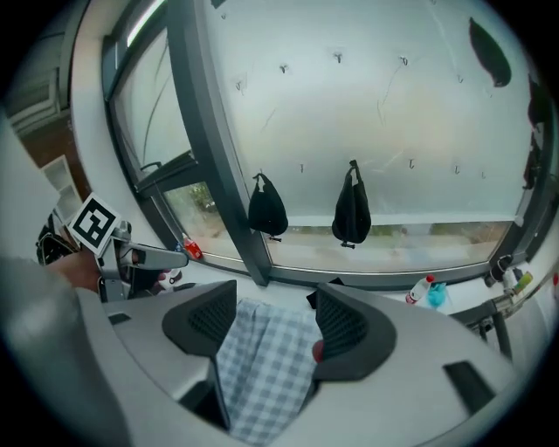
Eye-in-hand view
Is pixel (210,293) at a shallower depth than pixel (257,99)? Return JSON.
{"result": true}
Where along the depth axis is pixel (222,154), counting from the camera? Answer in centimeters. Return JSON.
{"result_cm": 38.8}
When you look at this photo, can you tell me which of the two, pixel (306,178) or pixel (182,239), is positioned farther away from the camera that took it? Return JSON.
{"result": "pixel (182,239)"}
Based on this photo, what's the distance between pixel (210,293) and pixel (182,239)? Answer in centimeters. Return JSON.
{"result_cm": 126.9}
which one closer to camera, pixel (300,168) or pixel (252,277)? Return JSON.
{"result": "pixel (300,168)"}
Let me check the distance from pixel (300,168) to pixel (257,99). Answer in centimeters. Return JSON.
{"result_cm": 25.8}
